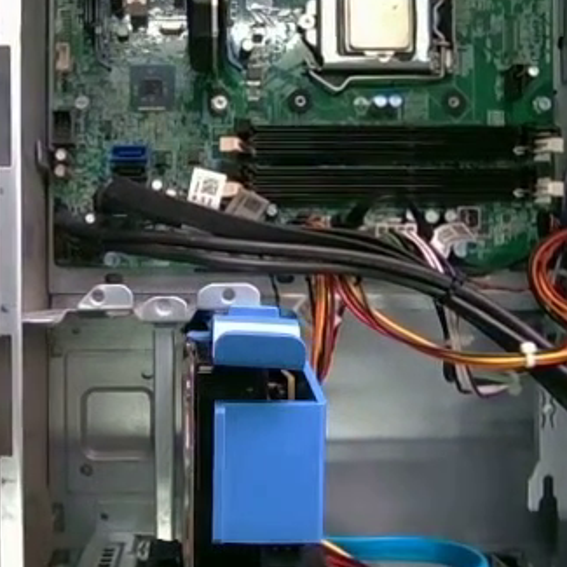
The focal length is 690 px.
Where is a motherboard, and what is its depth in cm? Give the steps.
Position in the image: (314, 47)
Opposite edges: (53, 68), (552, 68)
Apparent size = 552 - 53 = 499 px
Actual size: about 24.2 cm
Distance = focal length * actual size / apparent size = 690 * 24.2 / 499 = 33.5 cm
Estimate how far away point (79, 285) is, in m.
0.336
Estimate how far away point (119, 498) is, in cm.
34.1
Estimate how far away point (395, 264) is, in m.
0.268
